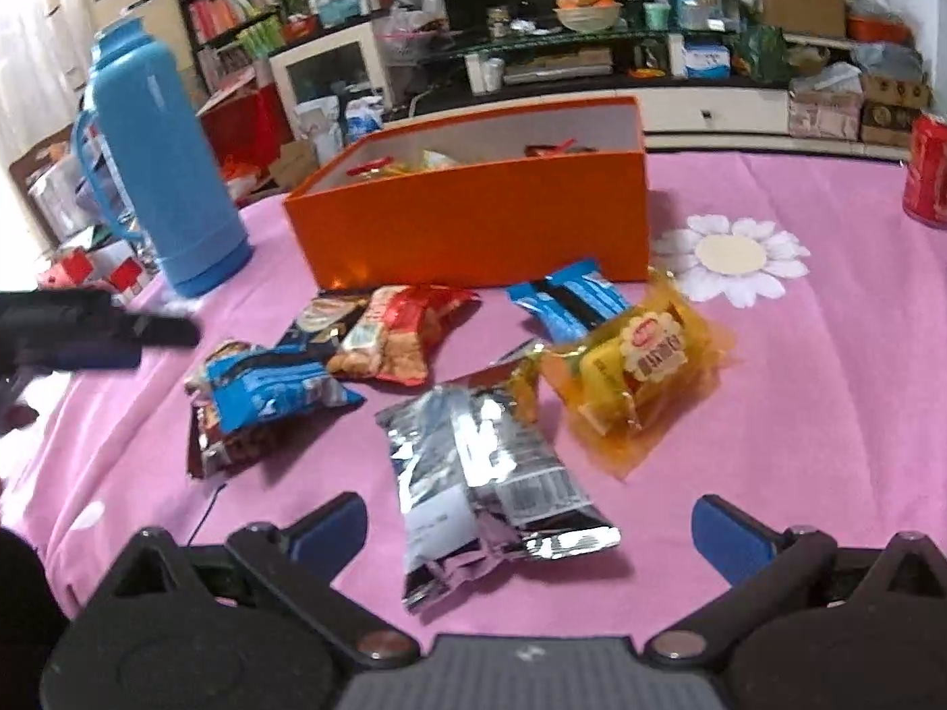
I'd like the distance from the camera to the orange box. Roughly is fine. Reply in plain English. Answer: Relative to the camera, the orange box sits at a depth of 0.34 m.
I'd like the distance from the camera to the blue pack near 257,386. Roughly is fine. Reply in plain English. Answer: Relative to the camera, the blue pack near 257,386 sits at a depth of 0.27 m.
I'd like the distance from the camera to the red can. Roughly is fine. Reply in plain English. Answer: Relative to the camera, the red can sits at a depth of 0.34 m.
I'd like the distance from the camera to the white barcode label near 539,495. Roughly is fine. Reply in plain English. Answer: Relative to the camera, the white barcode label near 539,495 sits at a depth of 0.20 m.
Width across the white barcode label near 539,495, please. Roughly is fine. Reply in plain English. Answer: To fit around the white barcode label near 539,495, the fingers should spread 0.02 m.
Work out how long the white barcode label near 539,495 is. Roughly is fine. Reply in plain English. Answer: At full length, the white barcode label near 539,495 measures close to 0.03 m.
